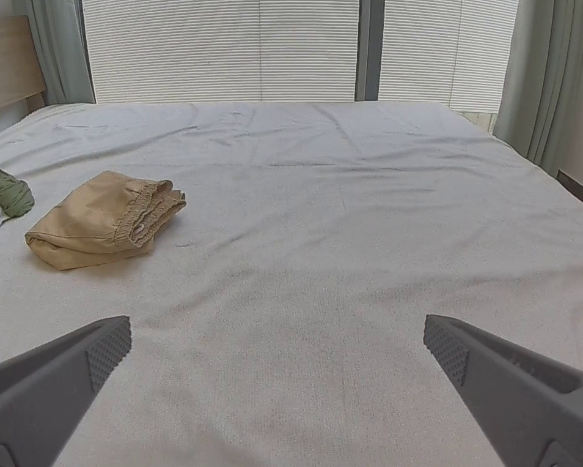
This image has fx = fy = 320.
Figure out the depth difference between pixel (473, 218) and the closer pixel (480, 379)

51.3 cm farther.

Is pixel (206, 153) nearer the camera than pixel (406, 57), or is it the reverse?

The closer one is pixel (206, 153).

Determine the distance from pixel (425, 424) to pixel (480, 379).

Roughly 28.8 cm.

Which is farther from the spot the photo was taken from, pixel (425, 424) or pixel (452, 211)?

Pixel (452, 211) is the farther one.

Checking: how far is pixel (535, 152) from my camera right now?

Approximately 133.5 cm.

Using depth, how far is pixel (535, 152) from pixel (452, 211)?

Around 120.3 cm, point to point.

